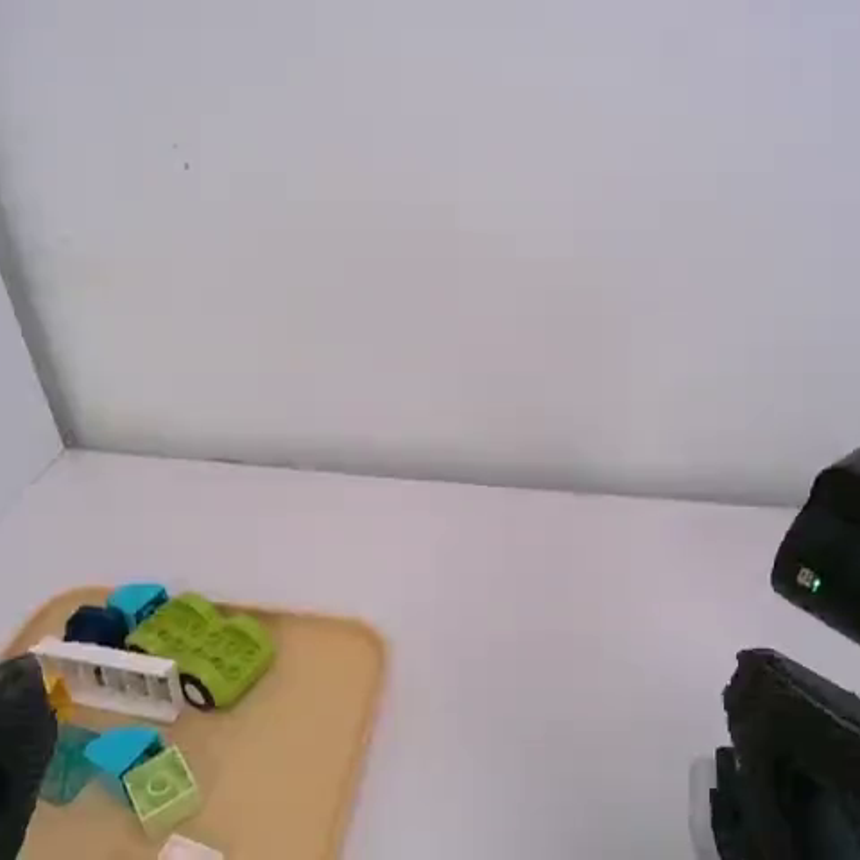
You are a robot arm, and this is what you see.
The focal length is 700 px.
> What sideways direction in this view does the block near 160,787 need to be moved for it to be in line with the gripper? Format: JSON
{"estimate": "right"}
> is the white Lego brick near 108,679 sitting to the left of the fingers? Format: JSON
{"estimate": true}
